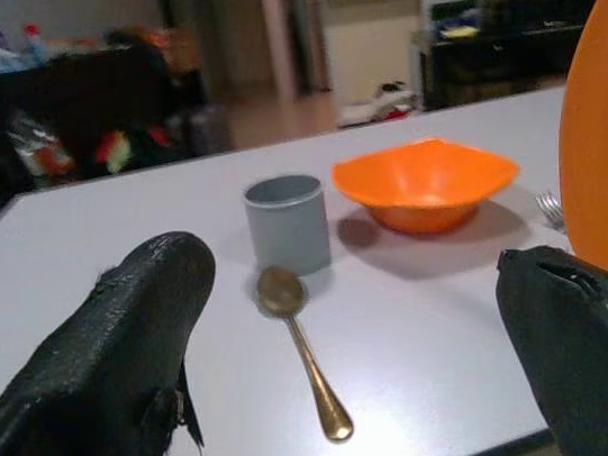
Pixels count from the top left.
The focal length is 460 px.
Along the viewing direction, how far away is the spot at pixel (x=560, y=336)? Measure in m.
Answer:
0.076
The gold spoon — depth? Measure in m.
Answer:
0.347
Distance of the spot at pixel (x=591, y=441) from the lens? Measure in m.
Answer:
0.069
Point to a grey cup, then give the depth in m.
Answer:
(x=286, y=224), 0.418 m
